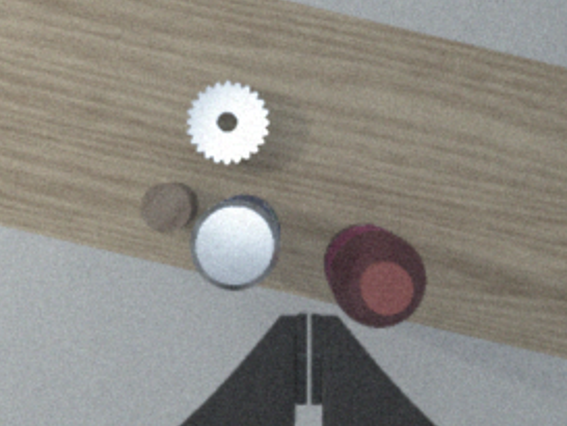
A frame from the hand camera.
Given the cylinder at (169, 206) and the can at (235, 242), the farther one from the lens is the cylinder.
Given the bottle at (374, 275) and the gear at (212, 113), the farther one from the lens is the gear.
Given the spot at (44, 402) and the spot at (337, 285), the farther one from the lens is the spot at (44, 402).
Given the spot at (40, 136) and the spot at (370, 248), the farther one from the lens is the spot at (40, 136).
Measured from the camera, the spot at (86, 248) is 23.8in away.
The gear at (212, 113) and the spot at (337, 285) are 6.3in apart.
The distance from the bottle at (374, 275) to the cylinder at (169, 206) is 6.2in.
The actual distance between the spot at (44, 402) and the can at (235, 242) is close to 9.4in.
